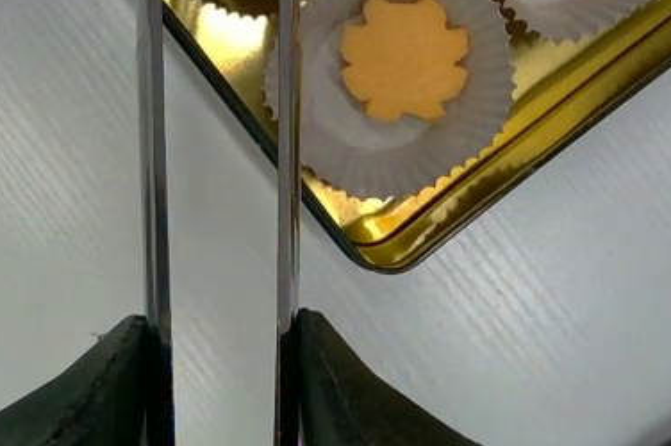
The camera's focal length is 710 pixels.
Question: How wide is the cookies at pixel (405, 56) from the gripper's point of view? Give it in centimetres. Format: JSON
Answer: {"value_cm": 4.1}

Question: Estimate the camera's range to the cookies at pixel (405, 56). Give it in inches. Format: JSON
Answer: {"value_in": 9.2}

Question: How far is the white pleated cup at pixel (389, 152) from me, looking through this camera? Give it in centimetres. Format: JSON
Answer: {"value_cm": 23.9}

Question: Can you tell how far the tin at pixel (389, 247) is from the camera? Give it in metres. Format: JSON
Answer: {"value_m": 0.242}

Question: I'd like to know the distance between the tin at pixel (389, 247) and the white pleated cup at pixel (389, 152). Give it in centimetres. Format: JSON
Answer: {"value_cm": 3.2}

